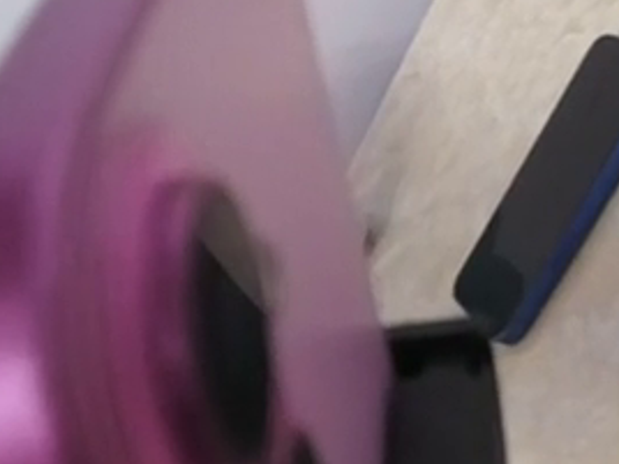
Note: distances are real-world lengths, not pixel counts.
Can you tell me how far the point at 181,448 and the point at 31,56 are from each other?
2.2cm

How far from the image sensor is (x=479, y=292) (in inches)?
21.42

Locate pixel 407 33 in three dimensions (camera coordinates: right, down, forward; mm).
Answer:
(69, -141, 830)

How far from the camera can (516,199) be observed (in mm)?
551

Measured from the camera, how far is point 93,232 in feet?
0.17

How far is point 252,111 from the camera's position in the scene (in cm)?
8.2

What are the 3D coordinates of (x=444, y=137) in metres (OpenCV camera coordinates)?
(0.077, -0.054, 0.670)

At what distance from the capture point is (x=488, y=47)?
2.210 ft

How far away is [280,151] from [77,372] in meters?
0.04

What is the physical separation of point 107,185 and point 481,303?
49.3 centimetres

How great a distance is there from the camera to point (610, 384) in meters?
0.44

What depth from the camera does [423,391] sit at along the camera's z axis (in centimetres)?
12.7

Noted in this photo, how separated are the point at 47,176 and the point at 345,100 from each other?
2.552ft

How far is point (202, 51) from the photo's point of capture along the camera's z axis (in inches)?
2.83

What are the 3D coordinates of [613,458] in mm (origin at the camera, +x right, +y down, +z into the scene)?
(112, 83, 422)

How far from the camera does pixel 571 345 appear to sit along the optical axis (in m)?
0.48
